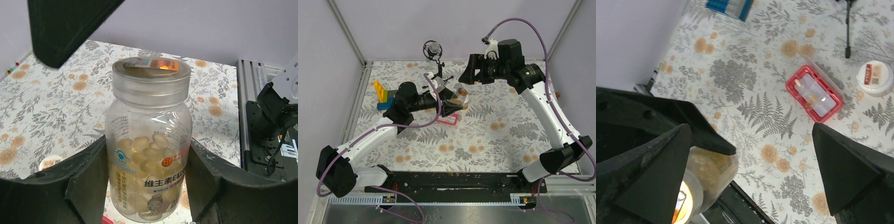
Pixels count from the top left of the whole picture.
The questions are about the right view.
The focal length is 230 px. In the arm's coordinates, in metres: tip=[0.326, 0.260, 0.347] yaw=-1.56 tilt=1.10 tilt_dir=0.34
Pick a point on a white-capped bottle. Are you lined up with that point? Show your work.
White-capped bottle: at (875, 78)
Going straight down, the gripper lands at: (849, 128)
Error right in the picture ~ 0.057 m
Error up in the picture ~ 0.069 m
Picture right, in the arm's axes = (cos(yaw), sin(yaw)) = (cos(-1.56), sin(-1.56)) = (0.011, -1.000)
Picture up, in the arm's axes = (-sin(yaw), cos(yaw)) = (1.000, 0.011)
Move = error right * picture right + error up * picture up = 0.057 * (0.011, -1.000) + 0.069 * (1.000, 0.011) = (0.070, -0.056) m
New position = tip + move = (0.326, 0.260) + (0.070, -0.056) = (0.396, 0.204) m
Length of the move = sqrt(0.070**2 + (-0.056)**2) = 0.090 m
Lined up (within 0.02 m)? 0.090 >= 0.02, so no
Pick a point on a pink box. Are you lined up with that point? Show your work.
Pink box: at (814, 94)
Going straight down, the gripper lands at: (849, 128)
Error right in the picture ~ -0.060 m
Error up in the picture ~ 0.069 m
Picture right, in the arm's axes = (cos(yaw), sin(yaw)) = (cos(-1.56), sin(-1.56)) = (0.011, -1.000)
Picture up, in the arm's axes = (-sin(yaw), cos(yaw)) = (1.000, 0.011)
Move = error right * picture right + error up * picture up = -0.060 * (0.011, -1.000) + 0.069 * (1.000, 0.011) = (0.068, 0.061) m
New position = tip + move = (0.326, 0.260) + (0.068, 0.061) = (0.394, 0.321) m
Length of the move = sqrt(0.068**2 + 0.061**2) = 0.091 m
Lined up (within 0.02 m)? 0.091 >= 0.02, so no
